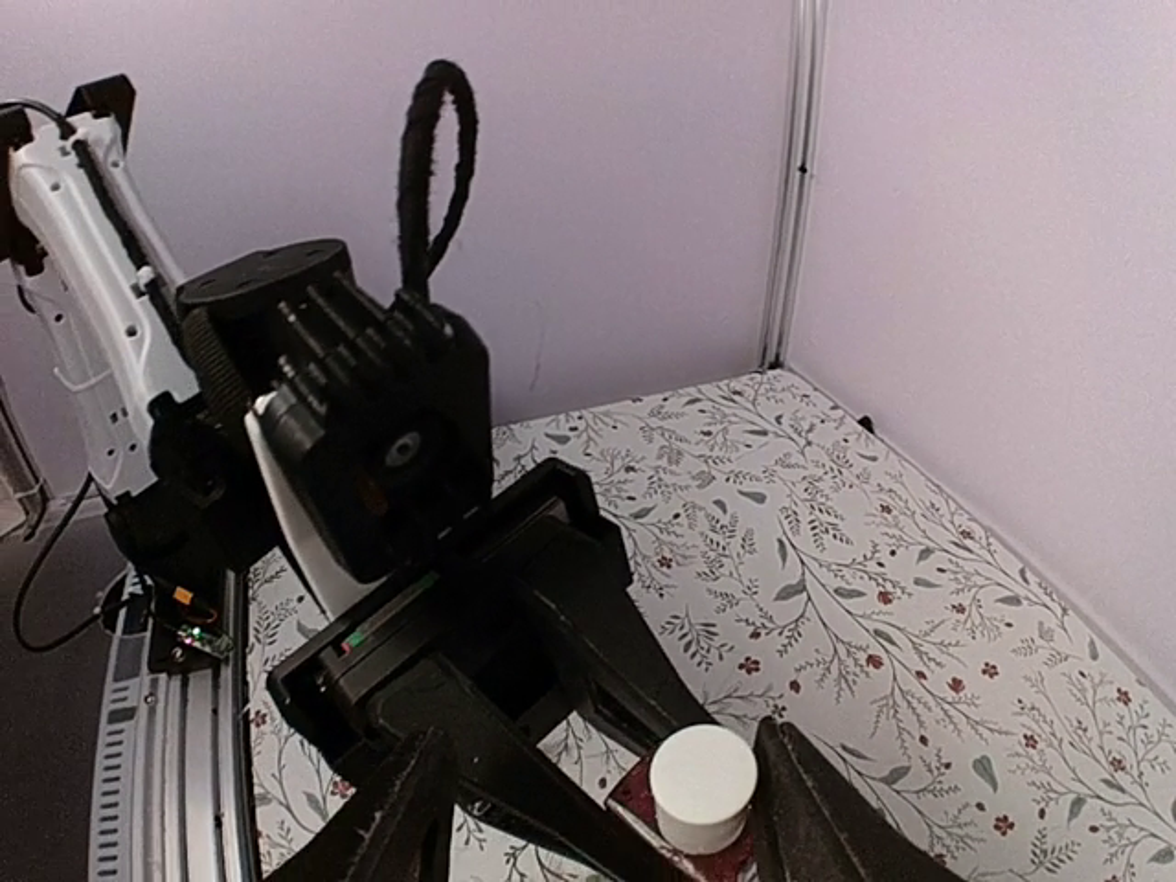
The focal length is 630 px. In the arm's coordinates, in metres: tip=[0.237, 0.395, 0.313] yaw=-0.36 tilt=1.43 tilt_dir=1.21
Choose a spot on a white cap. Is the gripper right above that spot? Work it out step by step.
White cap: pixel (704, 772)
Going straight down, the gripper lands at: (597, 813)
Gap right in the picture: about 0.014 m
Gap up in the picture: about -0.010 m, after correcting for the viewing angle (in raw pixels, the point is above the landing spot)
Picture right, in the arm's axes = (cos(yaw), sin(yaw)) = (cos(-0.36), sin(-0.36)) = (0.936, -0.352)
Picture up, in the arm's axes = (-sin(yaw), cos(yaw)) = (0.352, 0.936)
Move = gap right * picture right + gap up * picture up = 0.014 * (0.936, -0.352) + (-0.010) * (0.352, 0.936) = (0.010, -0.014) m
Target = tip + move = (0.237, 0.395) + (0.010, -0.014) = (0.247, 0.381) m
Distance to move = sqrt(0.010^2 + (-0.014)^2) = 0.017 m
Lined up (within 0.02 m)? 0.017 < 0.02, so yes
